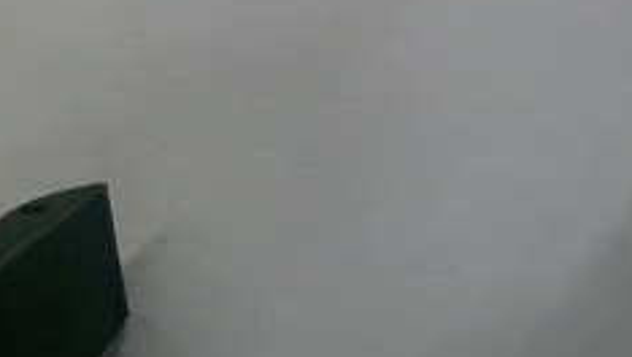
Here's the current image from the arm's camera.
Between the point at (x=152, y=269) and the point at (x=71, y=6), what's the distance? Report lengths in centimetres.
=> 6.4
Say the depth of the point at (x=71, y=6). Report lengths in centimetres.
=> 13.2
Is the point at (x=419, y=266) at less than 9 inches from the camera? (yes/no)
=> Yes
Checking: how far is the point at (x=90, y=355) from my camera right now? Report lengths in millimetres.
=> 79
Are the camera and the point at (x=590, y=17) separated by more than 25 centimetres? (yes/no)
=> No
